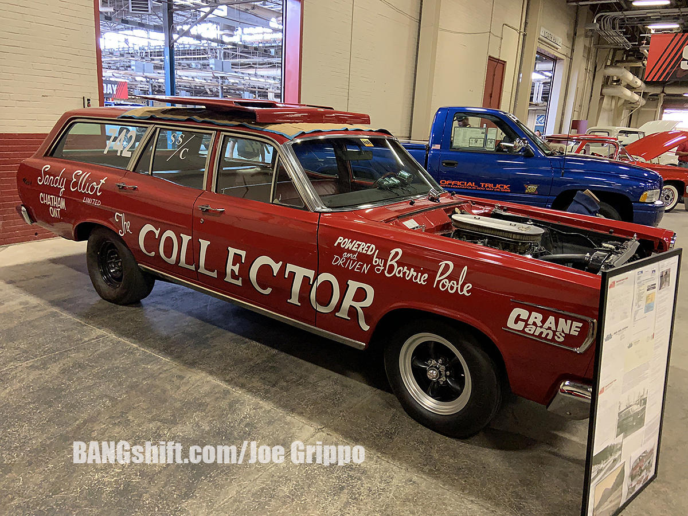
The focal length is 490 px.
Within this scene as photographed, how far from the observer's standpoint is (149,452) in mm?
2604

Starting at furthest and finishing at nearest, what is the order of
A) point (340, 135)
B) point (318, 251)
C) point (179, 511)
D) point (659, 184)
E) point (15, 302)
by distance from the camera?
point (659, 184) → point (15, 302) → point (340, 135) → point (318, 251) → point (179, 511)

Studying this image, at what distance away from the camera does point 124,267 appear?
423 centimetres

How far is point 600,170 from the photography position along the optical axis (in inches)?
258

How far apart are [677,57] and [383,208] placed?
16.1 metres

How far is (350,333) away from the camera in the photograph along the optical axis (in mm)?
2977

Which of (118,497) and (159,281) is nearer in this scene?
(118,497)

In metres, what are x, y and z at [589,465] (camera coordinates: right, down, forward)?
(0.98, 0.83, 1.95)

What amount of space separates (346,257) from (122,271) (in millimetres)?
2531

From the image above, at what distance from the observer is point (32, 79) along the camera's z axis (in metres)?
6.02

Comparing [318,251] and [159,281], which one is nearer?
[318,251]

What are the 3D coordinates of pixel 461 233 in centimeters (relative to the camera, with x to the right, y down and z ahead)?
(78, -16, 323)

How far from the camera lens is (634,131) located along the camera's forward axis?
15.1 metres

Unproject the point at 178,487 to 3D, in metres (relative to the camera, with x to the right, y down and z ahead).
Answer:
(-0.81, 1.12, 2.37)

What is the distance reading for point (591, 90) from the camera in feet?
84.4

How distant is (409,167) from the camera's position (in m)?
3.91

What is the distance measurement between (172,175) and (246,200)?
944 mm

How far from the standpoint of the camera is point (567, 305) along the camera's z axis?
87.0 inches

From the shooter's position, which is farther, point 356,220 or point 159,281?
point 159,281

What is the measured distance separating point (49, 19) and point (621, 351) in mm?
7090

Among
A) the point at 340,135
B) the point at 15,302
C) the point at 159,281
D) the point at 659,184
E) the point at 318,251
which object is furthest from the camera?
the point at 659,184

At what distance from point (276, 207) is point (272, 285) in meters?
0.52

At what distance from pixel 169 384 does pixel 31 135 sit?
4.70 meters
